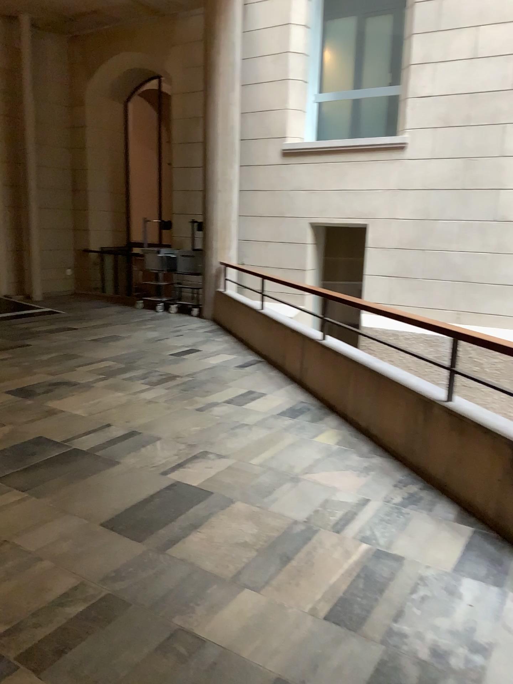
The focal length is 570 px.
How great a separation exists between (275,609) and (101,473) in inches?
61.5

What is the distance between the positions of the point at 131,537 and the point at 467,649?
1522 mm

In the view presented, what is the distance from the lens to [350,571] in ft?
8.18

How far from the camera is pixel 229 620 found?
217cm

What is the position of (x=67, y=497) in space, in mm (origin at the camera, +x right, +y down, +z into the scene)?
(-1037, 853, 3098)

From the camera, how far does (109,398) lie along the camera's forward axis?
4777 millimetres

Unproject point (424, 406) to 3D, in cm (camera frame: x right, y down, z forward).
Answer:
(103, 41, 351)

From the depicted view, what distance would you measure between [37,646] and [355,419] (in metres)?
2.85

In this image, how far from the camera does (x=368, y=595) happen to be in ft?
7.65

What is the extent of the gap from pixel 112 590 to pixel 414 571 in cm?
129

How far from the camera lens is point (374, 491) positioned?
10.7 ft

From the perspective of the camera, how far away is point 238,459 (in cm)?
367

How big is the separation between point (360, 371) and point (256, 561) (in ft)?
6.76

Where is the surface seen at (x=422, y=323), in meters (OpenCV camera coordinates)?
(1.00, -0.10, 3.46)

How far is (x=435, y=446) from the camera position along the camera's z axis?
3371 millimetres

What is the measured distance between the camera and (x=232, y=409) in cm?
463

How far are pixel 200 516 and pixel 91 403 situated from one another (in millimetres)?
2052

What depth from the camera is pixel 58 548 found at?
2607 mm
